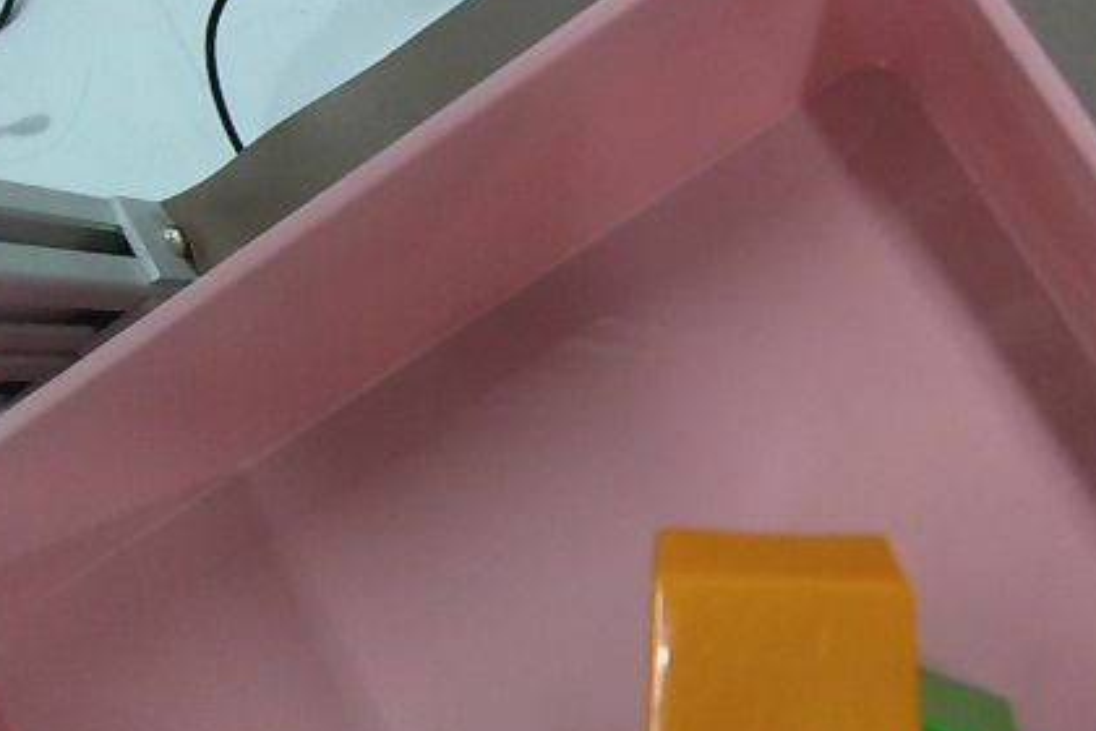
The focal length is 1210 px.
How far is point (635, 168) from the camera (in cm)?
27.4
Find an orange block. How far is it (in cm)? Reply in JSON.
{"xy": [784, 693], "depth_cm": 13.1}
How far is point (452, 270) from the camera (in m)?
0.270
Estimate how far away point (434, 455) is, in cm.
31.1
